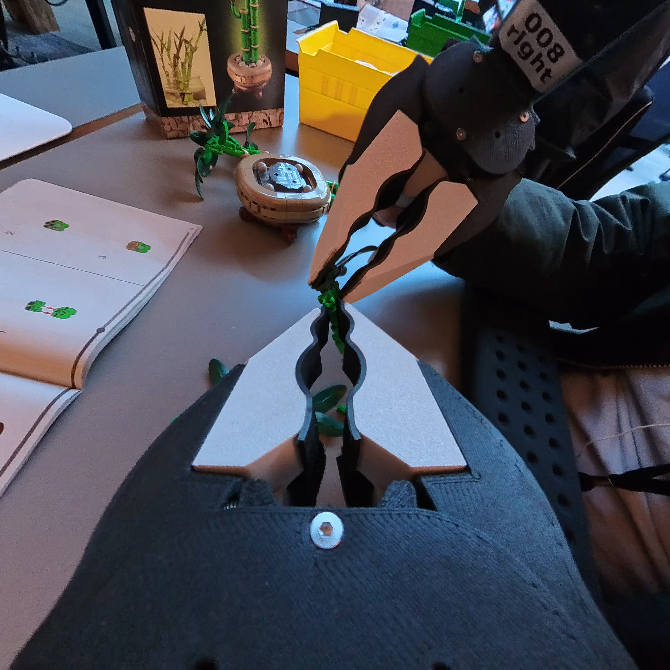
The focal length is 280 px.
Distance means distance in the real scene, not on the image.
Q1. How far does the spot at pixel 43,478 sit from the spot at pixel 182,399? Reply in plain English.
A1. Straight-line distance, the spot at pixel 182,399 to the spot at pixel 43,478: 8.0 cm.

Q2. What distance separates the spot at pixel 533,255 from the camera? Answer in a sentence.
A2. The camera sees the spot at pixel 533,255 at a depth of 27.3 cm.

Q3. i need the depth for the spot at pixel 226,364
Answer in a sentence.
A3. The photo places the spot at pixel 226,364 at a depth of 22.4 cm.

